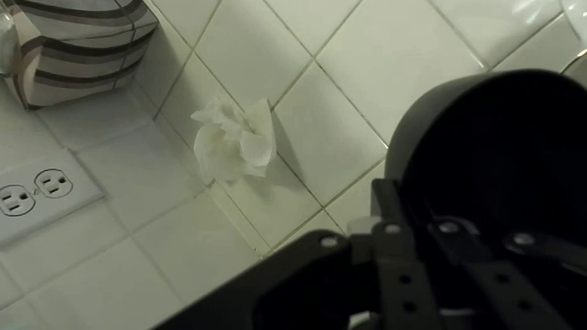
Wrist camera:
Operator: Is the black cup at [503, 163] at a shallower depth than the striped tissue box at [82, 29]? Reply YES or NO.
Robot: YES.
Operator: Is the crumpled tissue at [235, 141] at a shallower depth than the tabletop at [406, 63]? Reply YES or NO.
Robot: NO.
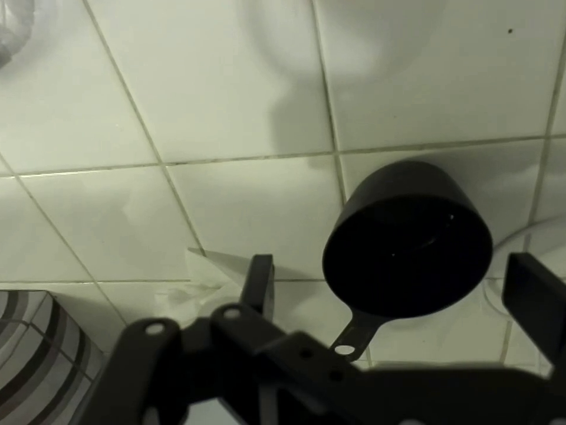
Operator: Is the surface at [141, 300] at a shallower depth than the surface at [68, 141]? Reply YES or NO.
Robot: NO.
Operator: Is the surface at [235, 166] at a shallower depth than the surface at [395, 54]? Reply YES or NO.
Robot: NO.
